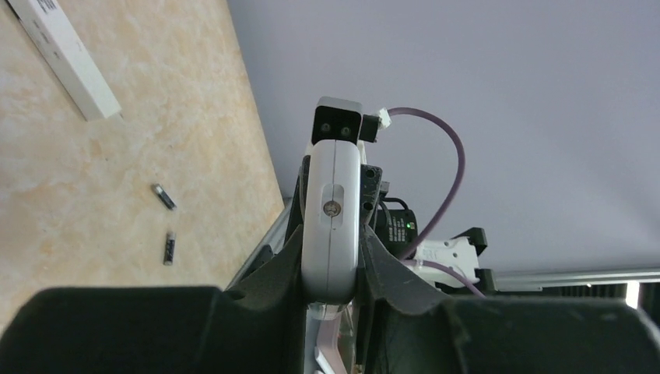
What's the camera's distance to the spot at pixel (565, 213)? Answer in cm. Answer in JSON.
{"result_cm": 77.5}
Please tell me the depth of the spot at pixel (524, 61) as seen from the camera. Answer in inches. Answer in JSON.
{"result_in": 26.5}
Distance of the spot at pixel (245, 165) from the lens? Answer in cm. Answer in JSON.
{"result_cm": 67.6}
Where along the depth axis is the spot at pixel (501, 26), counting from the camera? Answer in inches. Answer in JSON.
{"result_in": 26.0}
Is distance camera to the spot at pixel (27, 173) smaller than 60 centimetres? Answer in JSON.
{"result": true}
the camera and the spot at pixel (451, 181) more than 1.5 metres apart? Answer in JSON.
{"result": false}
